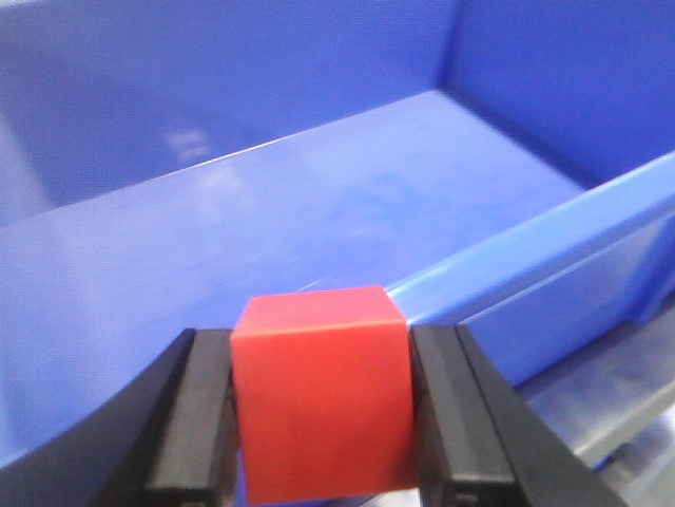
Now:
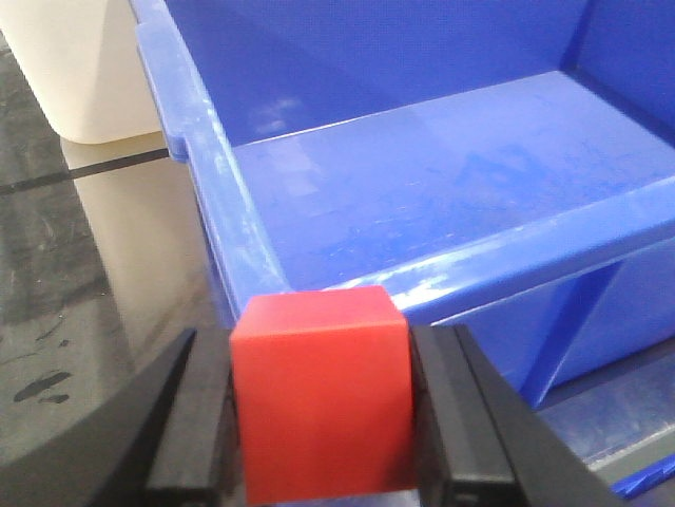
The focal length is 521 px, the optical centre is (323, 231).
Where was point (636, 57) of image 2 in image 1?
[504, 72]
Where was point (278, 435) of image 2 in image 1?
moved
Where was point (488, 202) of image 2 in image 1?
[364, 236]
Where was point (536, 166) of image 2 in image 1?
[412, 192]
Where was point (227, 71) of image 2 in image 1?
[68, 120]
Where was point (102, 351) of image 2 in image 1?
out of view
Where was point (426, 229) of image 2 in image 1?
[299, 274]
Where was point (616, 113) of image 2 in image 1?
[490, 129]
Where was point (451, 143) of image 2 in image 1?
[328, 174]
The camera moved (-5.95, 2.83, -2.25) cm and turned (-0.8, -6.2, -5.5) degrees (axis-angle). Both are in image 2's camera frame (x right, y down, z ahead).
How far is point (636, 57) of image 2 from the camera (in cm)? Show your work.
Match in image 1: (504, 72)
Lens distortion: small
With the camera's turn undone = (504, 72) rotated by (0.8, 6.2, 5.5) degrees = (587, 78)
Parallax in x = 587 - 636 = -49 px
Pixels from centre = 587 - 323 = 264 px
Depth = (focal length * move right - pixels from centre * move ahead) / parallax = (521 * (-5.95) - 264 * (-2.25)) / (-49) = (-3099.95 - (-594)) / (-49) = -2505.95 / (-49) = 51.1 cm
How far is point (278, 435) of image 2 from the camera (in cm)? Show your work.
Match in image 1: it moved, so can't triangulate
Depth by eye ≈ 9.5 cm
